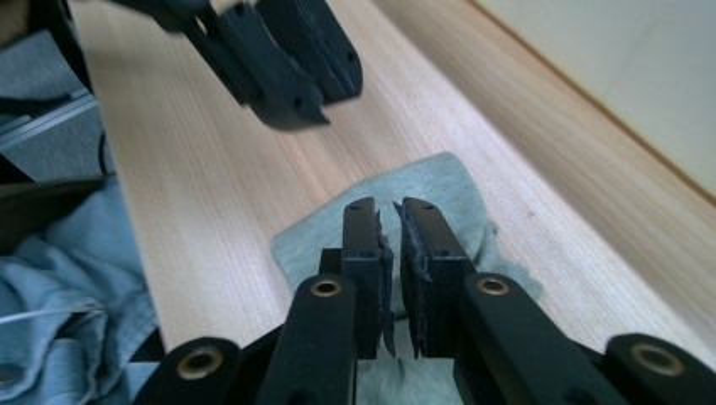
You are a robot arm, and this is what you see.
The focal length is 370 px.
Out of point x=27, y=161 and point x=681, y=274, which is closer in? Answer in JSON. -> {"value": "point x=681, y=274"}
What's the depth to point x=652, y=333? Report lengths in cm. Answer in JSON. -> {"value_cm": 13.1}
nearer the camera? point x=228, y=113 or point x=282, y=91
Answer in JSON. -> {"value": "point x=282, y=91"}
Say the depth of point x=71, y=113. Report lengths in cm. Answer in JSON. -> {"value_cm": 105.3}
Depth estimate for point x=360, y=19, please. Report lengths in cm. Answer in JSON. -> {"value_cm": 21.8}
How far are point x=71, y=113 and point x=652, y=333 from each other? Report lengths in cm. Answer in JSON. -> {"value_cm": 134.5}
